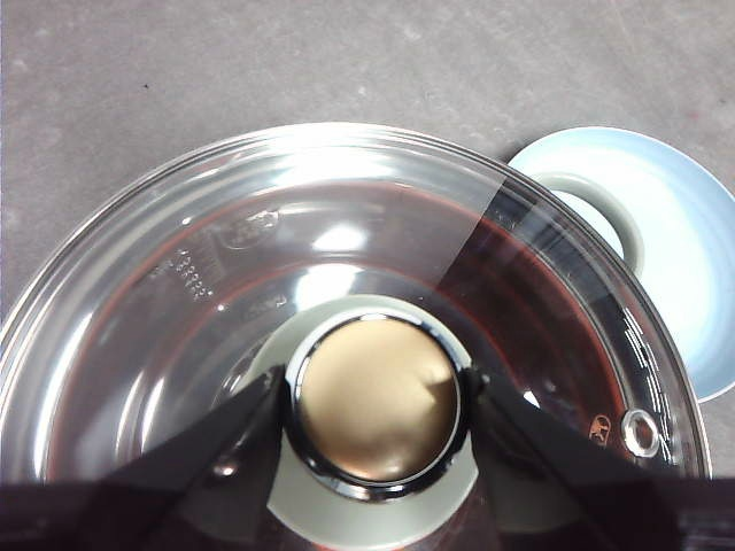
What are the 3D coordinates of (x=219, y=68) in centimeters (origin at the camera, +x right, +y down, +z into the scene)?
(-11.8, -15.7, 39.6)

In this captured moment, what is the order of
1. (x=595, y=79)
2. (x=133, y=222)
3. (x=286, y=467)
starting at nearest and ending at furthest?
(x=286, y=467) → (x=133, y=222) → (x=595, y=79)

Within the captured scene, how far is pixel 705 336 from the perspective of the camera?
1.197ft

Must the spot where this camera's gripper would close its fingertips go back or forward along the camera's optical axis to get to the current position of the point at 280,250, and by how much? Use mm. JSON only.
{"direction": "forward", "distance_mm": 71}

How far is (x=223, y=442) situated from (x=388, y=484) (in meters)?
0.039

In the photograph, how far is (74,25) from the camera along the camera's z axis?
1.293 feet

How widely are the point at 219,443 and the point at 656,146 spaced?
41.6 centimetres

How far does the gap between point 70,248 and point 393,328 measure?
0.123 meters

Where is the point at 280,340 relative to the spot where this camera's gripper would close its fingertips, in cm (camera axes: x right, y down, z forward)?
(-2.6, -0.9, 1.1)

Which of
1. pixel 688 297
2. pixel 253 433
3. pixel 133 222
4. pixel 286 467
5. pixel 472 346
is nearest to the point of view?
pixel 253 433

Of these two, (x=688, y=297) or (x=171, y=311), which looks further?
(x=688, y=297)

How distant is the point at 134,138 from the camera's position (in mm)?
365

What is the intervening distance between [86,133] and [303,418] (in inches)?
13.14

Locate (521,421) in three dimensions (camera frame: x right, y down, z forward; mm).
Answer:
(28, 28, 99)

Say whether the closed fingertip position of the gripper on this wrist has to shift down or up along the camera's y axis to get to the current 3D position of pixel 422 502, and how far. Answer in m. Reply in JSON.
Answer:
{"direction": "down", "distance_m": 0.028}

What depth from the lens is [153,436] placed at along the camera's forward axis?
19.4 cm

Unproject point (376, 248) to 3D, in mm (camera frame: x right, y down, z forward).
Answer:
(0, -11, 210)

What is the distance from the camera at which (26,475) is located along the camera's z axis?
16.7 centimetres

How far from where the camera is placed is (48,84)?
1.223 ft

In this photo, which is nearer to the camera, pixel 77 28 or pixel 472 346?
pixel 472 346

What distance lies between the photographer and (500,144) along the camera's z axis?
0.404 metres

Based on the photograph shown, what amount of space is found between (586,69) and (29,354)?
44.5 cm

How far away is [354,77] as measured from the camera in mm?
410

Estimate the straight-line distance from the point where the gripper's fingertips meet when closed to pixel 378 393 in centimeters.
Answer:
1.4

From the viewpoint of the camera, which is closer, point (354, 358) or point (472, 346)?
point (354, 358)

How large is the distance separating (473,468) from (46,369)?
5.63 inches

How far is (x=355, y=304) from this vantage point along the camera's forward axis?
136 millimetres
